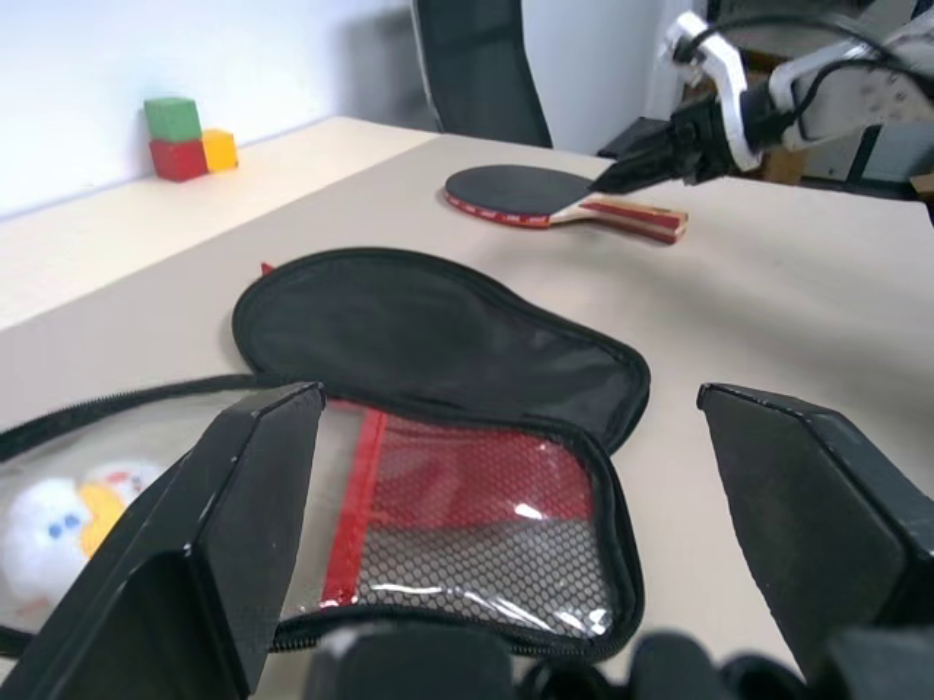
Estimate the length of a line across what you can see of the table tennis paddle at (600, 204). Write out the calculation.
Physical size ~ 23.6 cm
Edges: (445, 187), (686, 214)
Size in the image = sqrt((686 - 445)**2 + (214 - 187)**2) = 243 px
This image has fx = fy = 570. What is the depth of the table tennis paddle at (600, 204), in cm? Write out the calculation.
Depth = focal length * physical size / size in the image = 570 * 23.6 / 243 = 55.4 cm
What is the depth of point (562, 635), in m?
0.195
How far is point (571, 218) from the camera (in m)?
0.535
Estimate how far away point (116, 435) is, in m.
0.272
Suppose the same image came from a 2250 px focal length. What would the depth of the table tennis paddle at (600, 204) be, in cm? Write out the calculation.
Depth = focal length * physical size / size in the image = 2250 * 23.6 / 243 = 218.5 cm
